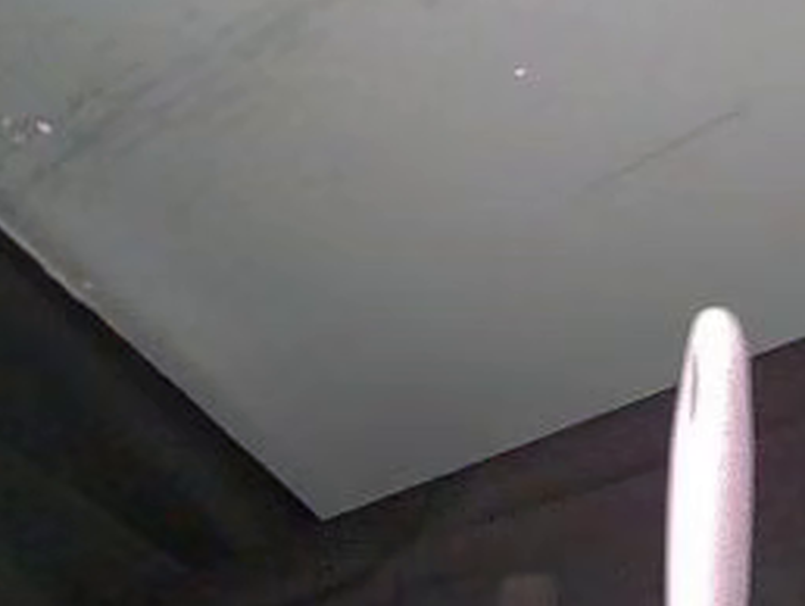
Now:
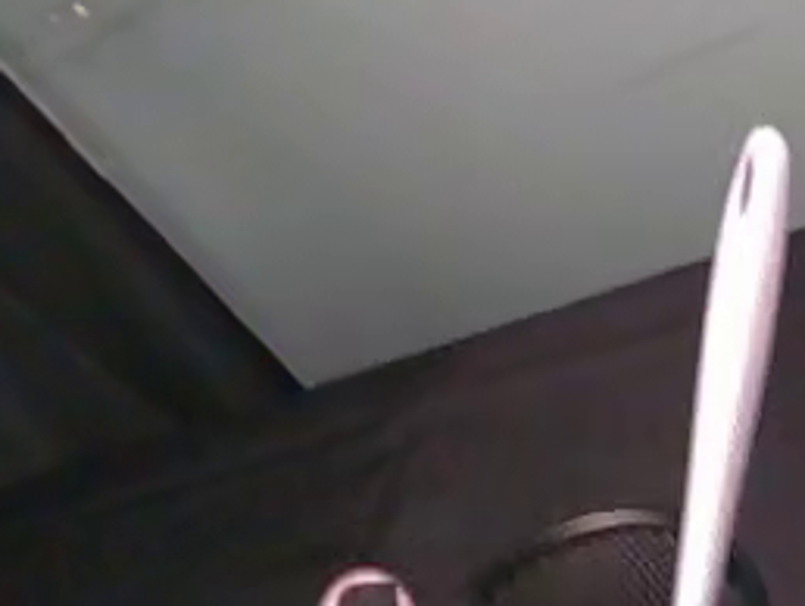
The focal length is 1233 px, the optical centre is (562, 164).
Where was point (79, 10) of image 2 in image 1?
[43, 129]
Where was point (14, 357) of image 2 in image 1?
out of view
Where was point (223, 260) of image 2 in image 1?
[212, 380]
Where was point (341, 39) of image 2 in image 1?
[317, 141]
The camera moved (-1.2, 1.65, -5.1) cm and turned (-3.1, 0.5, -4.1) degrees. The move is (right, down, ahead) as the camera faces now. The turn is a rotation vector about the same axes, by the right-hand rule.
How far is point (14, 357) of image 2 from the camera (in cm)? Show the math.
Same point in image 1: out of view, so can't triangulate
Estimated depth ≈ 95.7 cm
